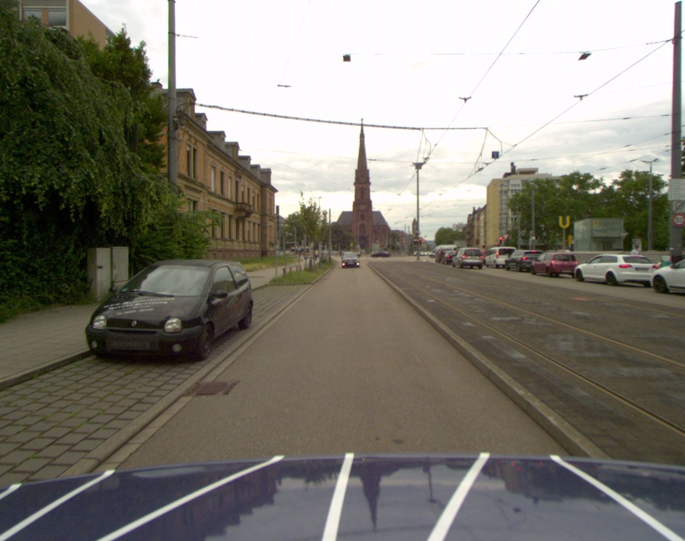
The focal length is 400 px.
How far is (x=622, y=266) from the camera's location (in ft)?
54.5

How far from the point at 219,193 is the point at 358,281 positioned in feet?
75.6

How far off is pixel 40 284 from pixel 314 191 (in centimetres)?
1915

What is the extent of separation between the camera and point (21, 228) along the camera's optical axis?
804cm

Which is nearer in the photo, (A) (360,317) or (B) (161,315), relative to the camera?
(B) (161,315)

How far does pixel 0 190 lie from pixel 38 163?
83cm

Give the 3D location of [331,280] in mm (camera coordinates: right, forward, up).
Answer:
(-587, 23439, -534)

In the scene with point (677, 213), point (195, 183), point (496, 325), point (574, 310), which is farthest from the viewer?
point (195, 183)

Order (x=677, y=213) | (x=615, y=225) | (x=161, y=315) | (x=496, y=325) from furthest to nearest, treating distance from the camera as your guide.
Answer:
(x=615, y=225), (x=677, y=213), (x=496, y=325), (x=161, y=315)

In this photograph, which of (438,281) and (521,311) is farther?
(438,281)

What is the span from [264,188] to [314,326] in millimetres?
50714

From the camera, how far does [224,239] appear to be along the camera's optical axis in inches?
1566

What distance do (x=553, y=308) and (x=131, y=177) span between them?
1142 cm

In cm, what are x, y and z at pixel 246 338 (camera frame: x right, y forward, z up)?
(-185, 792, -133)

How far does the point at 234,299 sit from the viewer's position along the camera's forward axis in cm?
731

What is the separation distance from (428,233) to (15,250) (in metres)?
53.4

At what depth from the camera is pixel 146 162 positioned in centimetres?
1782

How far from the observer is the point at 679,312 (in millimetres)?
9550

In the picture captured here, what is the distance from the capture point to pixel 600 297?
12546 mm

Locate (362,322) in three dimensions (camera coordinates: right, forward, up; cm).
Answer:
(48, 934, -120)

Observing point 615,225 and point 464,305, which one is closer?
point 464,305

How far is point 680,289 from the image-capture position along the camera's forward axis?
13.0 m

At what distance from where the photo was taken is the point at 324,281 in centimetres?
2244
